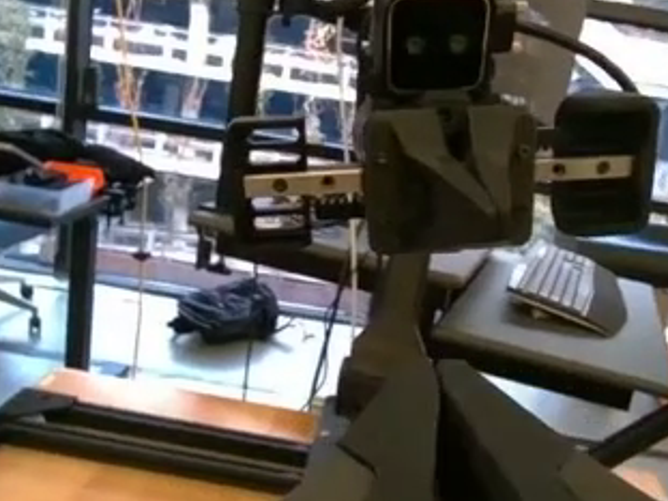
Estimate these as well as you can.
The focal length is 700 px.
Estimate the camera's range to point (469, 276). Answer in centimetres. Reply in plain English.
From where the picture was taken, point (469, 276) is about 117.5 centimetres away.
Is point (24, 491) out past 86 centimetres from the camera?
nope
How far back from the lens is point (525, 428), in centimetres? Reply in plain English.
In camera coordinates, point (525, 428) has a depth of 7.7 centimetres.
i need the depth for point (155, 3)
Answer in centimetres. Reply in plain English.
In camera coordinates, point (155, 3) has a depth of 331.8 centimetres.
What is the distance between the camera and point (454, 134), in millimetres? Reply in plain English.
Point (454, 134) sits 306 millimetres from the camera.
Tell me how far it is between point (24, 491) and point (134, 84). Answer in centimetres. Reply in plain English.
Measured in 3D, the distance from point (24, 491) to point (134, 84) is 301.8 centimetres.
